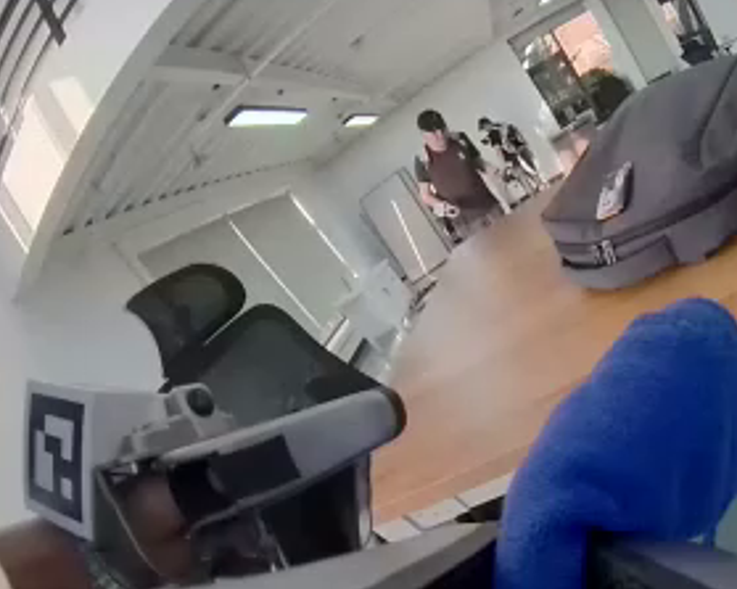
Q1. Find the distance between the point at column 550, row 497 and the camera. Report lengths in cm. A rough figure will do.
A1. That's 8 cm.

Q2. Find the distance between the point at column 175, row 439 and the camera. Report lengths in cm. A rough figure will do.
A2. That's 20 cm.

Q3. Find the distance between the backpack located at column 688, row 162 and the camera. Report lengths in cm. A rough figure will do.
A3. That's 31 cm.

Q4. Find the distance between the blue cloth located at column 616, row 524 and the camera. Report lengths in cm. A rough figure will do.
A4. That's 7 cm.

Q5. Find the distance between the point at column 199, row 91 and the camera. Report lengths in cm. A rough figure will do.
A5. That's 313 cm.

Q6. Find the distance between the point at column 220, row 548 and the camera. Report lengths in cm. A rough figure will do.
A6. That's 17 cm.

